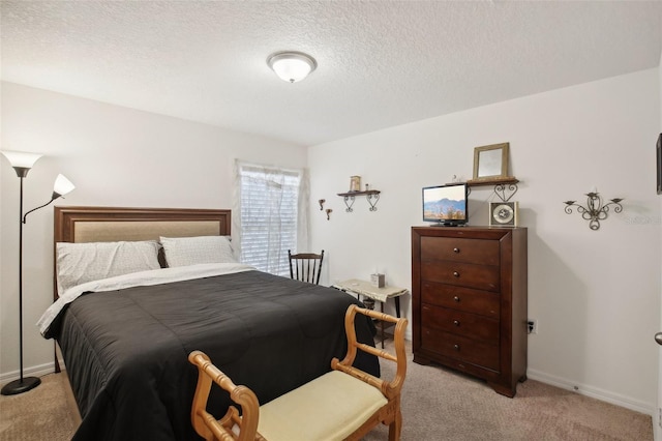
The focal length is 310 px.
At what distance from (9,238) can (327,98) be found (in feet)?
9.35

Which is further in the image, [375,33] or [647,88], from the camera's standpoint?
[647,88]

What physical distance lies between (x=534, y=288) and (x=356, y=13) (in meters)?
2.50

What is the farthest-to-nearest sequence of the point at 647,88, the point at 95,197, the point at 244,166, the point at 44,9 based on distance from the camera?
the point at 244,166
the point at 95,197
the point at 647,88
the point at 44,9

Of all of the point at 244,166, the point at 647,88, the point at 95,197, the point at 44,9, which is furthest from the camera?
the point at 244,166

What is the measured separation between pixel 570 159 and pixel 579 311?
119 cm

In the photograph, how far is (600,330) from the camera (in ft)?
7.61

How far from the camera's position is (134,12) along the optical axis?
161cm

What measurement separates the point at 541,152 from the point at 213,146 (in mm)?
3362

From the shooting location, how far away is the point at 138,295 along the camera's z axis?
213 cm

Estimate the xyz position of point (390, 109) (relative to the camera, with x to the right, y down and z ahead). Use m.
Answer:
(0.58, -1.09, 3.02)

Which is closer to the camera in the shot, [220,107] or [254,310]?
[254,310]

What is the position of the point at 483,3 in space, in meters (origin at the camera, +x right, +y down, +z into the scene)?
(0.75, -1.07, 1.52)

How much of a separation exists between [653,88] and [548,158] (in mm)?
721

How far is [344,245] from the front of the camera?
13.6 feet

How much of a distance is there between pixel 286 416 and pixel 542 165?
2661 mm

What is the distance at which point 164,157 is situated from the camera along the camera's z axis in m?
3.31

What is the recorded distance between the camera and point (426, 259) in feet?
9.08

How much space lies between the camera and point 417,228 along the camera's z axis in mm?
2820

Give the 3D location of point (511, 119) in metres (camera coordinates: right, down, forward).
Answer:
(1.60, -0.89, 2.73)

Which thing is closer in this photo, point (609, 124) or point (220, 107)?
point (609, 124)

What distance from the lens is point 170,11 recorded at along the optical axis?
1.60 m

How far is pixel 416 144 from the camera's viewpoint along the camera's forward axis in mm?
3385
